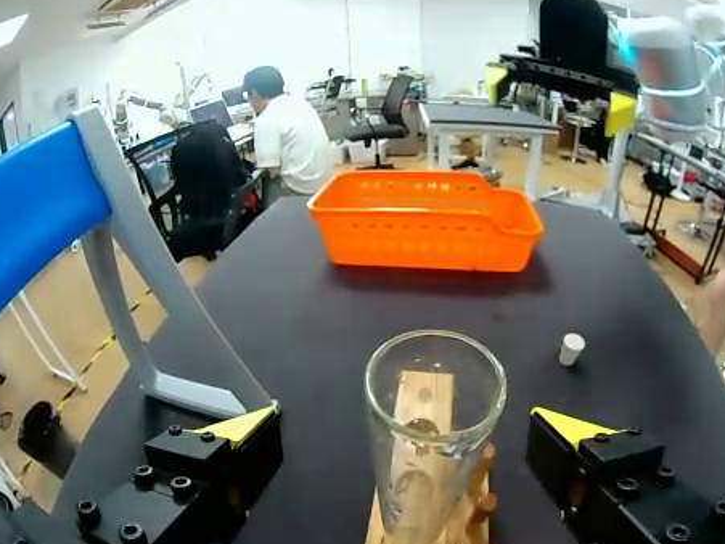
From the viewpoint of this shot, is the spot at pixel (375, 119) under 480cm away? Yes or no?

Yes

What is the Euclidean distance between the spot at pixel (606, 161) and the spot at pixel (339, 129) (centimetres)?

329.0

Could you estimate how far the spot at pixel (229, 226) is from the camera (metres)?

1.255

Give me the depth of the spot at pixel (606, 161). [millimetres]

3355

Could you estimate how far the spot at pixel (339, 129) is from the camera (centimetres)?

324.2

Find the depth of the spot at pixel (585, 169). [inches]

129.7

